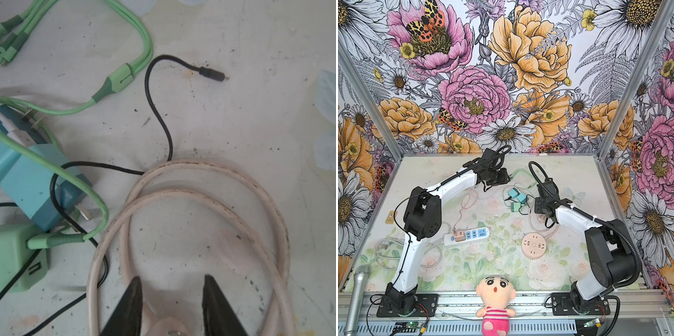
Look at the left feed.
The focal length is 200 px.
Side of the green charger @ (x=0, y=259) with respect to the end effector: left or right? left
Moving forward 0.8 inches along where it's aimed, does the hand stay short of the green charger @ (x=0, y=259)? Yes.
